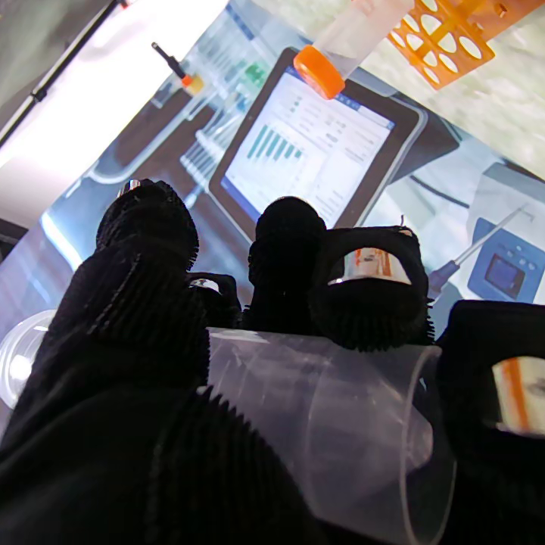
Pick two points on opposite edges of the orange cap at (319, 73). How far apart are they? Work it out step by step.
Actual size ≈ 3.3 cm
Edges: (298, 52), (338, 92)
Size in pixels = √((338 − 298)² + (92 − 52)²) = 57 px
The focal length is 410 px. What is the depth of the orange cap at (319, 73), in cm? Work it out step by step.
Depth = focal length × actual size ÷ size in pixels = 410 × 3.3 ÷ 57 = 23.7 cm
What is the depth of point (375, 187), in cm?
72.6
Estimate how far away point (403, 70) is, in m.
0.53
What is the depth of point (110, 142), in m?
1.08
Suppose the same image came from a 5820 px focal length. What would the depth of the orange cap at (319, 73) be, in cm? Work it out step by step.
Depth = focal length × actual size ÷ size in pixels = 5820 × 3.3 ÷ 57 = 336.9 cm
